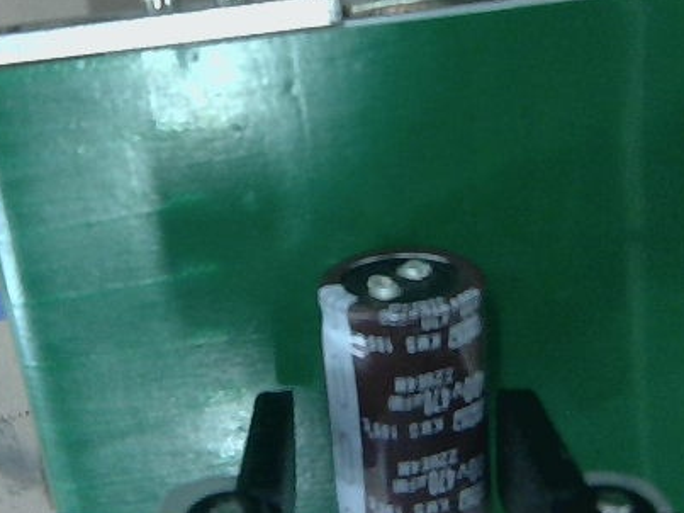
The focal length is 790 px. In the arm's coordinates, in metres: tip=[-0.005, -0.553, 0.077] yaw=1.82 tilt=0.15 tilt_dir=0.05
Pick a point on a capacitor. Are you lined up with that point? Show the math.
Capacitor: at (404, 349)
Going straight down, the gripper lands at: (392, 437)
Offset right in the picture: about 0.001 m
Offset up in the picture: about 0.032 m
Picture right, in the arm's axes = (cos(yaw), sin(yaw)) = (cos(1.82), sin(1.82)) = (-0.247, 0.969)
Picture up, in the arm's axes = (-sin(yaw), cos(yaw)) = (-0.969, -0.247)
Move = offset right * picture right + offset up * picture up = 0.001 * (-0.247, 0.969) + 0.032 * (-0.969, -0.247) = (-0.031, -0.007) m
Target = tip + move = (-0.005, -0.553) + (-0.031, -0.007) = (-0.036, -0.560) m
Length of the move = sqrt((-0.031)^2 + (-0.007)^2) = 0.032 m
Lined up (within 0.02 m)? 0.032 >= 0.02, so no
